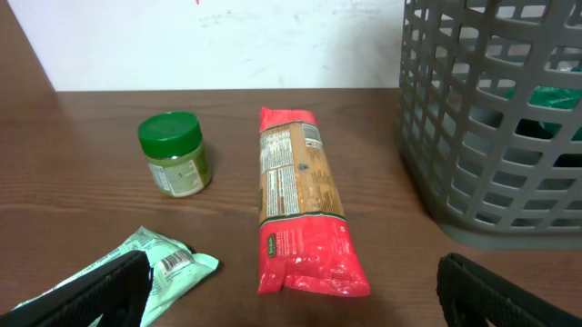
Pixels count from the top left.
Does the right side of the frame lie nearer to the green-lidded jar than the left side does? no
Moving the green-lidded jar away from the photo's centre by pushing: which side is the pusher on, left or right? right
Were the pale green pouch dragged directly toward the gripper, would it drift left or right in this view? right
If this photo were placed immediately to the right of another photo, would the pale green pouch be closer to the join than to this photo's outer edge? yes
